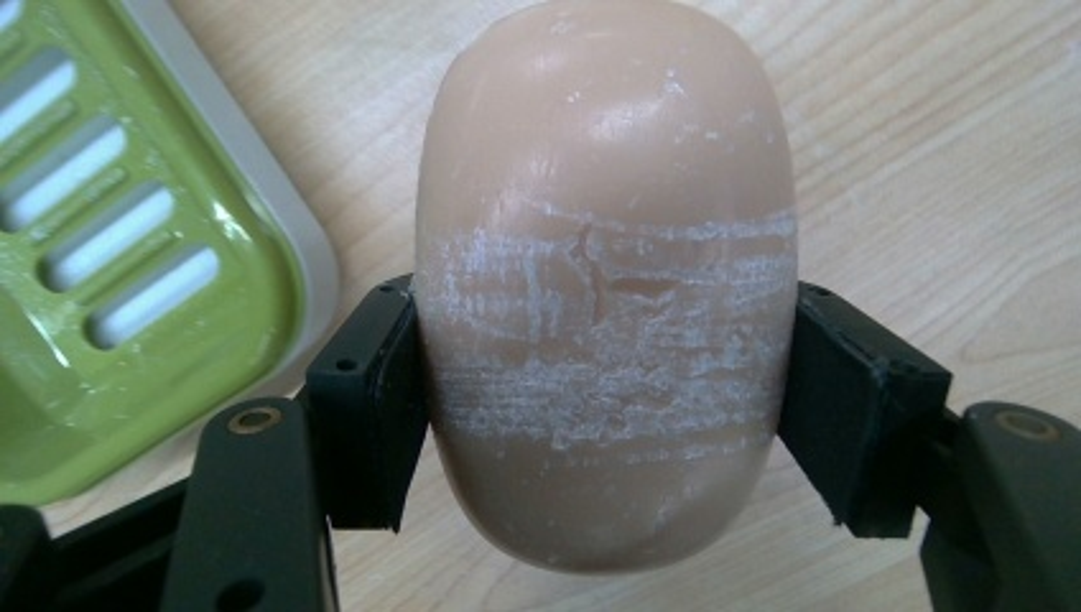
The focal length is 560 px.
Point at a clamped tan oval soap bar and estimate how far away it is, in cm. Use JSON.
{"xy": [605, 279], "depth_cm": 7.1}
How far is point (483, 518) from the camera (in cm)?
8.5
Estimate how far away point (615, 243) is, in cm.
7.0
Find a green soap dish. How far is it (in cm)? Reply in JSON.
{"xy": [169, 269], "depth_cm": 13.3}
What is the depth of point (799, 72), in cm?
12.9
